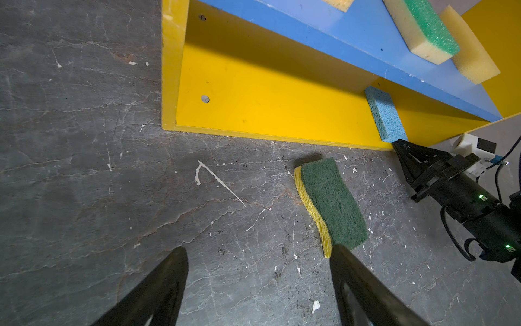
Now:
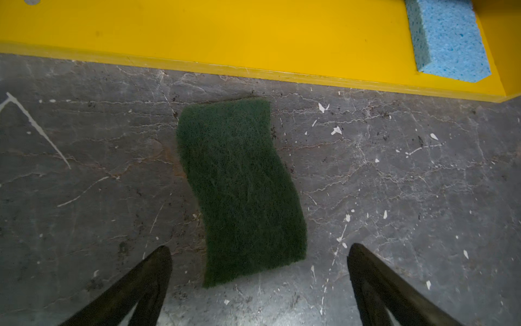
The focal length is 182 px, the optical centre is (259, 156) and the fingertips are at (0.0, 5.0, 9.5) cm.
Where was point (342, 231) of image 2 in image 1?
[369, 225]
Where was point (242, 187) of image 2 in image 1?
[338, 205]
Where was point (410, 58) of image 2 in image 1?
[377, 132]
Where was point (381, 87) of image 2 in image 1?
[367, 147]
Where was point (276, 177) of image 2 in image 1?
[349, 198]
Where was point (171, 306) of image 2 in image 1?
[313, 279]
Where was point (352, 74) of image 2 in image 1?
[357, 142]
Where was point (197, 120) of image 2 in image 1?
[310, 171]
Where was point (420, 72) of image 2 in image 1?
[382, 141]
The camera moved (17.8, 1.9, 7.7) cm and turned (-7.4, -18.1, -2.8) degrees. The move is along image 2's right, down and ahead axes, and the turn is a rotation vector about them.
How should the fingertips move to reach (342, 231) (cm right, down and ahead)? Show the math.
In image 1: (369, 225)
Lens distortion: small
Corrected for the turn = (369, 225) rotated by (7.4, 18.1, 2.8) degrees = (456, 223)
Disparity in x = 456 - 342 = 114 px
Pixels from centre = 456 - 259 = 197 px
Depth = (focal length * move right - pixels from centre * move ahead) / disparity = (182 * 17.8 - 197 * 7.7) / 114 = (3239.6 - 1516.9) / 114 = 1722.7 / 114 = 15.1 cm
Right of the camera ~ 6.8 cm
Down from the camera ~ 5.8 cm
Offset = (right, down, depth) - fingertips = (6.8, 5.8, 15.1) - (0.0, 5.0, 9.5) = (6.8, 0.8, 5.6) cm
If I closed now, would that point be between the fingertips? no
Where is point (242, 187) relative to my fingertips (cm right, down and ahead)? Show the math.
In image 1: (338, 205)
Lens distortion: small
Corrected for the turn = (338, 205) rotated by (7.4, 18.1, 2.8) degrees = (413, 194)
Disparity in x = 413 - 242 = 171 px
Pixels from centre = 413 - 259 = 154 px
Depth = (focal length * move right - pixels from centre * move ahead) / disparity = (182 * 17.8 - 154 * 7.7) / 171 = (3239.6 - 1185.8) / 171 = 2053.8 / 171 = 12.0 cm
Right of the camera ~ -1.2 cm
Down from the camera ~ 1.9 cm
Offset = (right, down, depth) - fingertips = (-1.2, 1.9, 12.0) - (0.0, 5.0, 9.5) = (-1.2, -3.1, 2.5) cm
If I closed now, would that point be between the fingertips? no
